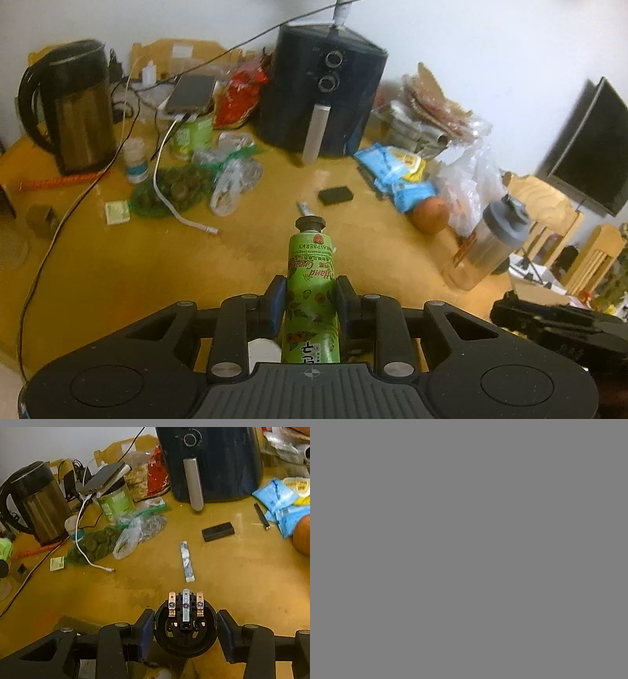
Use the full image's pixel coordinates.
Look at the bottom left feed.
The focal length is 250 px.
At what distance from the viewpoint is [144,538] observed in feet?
2.02

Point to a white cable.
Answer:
(93, 565)

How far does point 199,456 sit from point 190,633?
522 mm

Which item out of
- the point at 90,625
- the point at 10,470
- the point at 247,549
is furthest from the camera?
the point at 10,470

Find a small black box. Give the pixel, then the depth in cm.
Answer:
(218, 532), 52.8 cm

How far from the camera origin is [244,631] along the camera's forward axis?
99 mm

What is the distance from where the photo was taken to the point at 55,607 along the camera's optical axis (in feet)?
1.75

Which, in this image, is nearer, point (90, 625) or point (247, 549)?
point (90, 625)

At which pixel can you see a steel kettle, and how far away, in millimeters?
(36, 504), 712 millimeters

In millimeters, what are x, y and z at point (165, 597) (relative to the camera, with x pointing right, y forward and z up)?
(18, 452, -81)

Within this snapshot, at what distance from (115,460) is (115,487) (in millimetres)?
490

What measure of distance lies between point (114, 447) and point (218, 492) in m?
0.67

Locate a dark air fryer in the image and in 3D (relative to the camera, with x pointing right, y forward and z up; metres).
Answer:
[212,447], at (0.131, 0.546, 0.251)

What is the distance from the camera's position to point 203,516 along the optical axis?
623 millimetres

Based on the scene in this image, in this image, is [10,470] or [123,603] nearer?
[123,603]

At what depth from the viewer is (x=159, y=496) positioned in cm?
80.4

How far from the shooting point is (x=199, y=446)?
1.818 feet

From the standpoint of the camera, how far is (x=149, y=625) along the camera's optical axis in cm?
12.1

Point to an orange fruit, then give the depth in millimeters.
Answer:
(307, 535), 382 millimeters

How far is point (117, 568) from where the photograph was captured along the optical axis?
0.57 meters

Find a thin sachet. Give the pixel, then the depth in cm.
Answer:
[187, 562], 49.0 cm

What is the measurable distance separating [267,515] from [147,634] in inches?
19.89

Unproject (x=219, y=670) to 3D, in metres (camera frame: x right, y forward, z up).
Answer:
(0.085, 0.309, -0.161)
